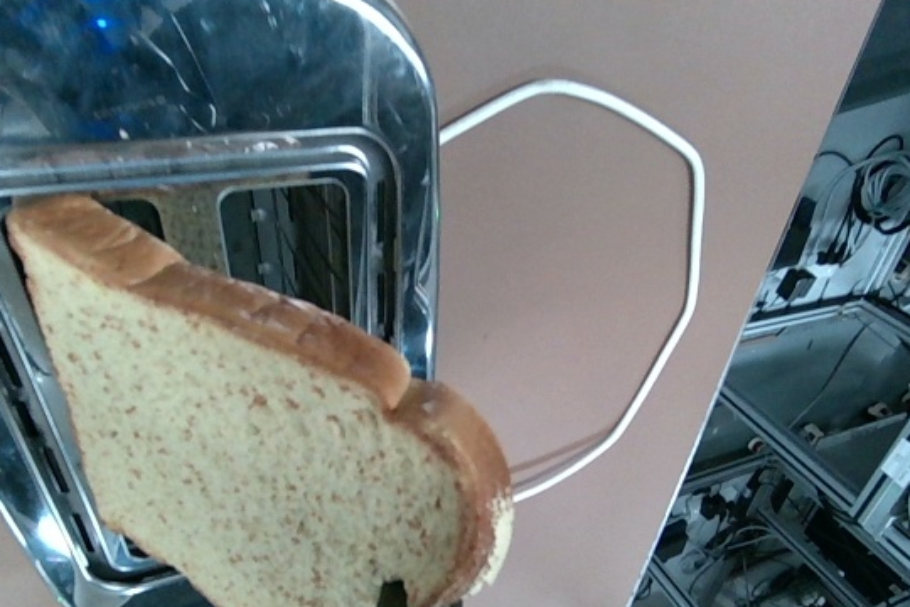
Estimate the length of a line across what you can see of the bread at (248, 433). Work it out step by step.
Real size ≈ 14.0 cm
Endpoints: (11, 244), (457, 599)
Size in pixels = √((457 - 11)² + (599 - 244)²) = 570 px
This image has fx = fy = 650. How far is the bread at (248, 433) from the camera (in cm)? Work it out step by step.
Distance from the camera = focal length · real size / size in pixels = 650 · 14.0 / 570 = 16.0 cm
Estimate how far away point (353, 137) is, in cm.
18.3
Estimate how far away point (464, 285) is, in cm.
45.7
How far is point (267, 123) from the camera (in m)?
0.171
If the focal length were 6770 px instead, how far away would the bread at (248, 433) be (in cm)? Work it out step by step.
Distance from the camera = focal length · real size / size in pixels = 6770 · 14.0 / 570 = 166.3 cm
